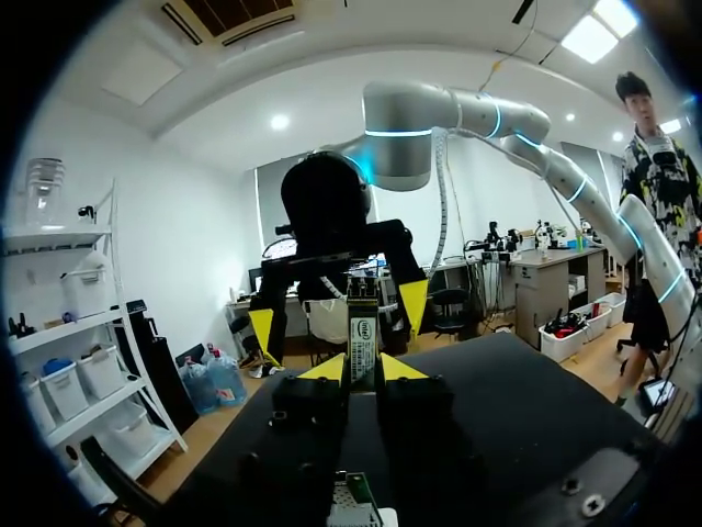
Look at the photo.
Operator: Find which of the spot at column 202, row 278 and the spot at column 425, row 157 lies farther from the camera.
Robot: the spot at column 202, row 278
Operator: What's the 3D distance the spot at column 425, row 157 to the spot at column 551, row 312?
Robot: about 1.87 m
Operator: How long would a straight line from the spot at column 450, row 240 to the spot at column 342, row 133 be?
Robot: about 1.93 m
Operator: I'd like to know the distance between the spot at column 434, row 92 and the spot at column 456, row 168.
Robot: about 3.04 m
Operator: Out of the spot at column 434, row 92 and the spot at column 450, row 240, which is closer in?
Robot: the spot at column 434, row 92
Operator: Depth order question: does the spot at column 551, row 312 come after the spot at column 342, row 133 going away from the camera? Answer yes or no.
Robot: no
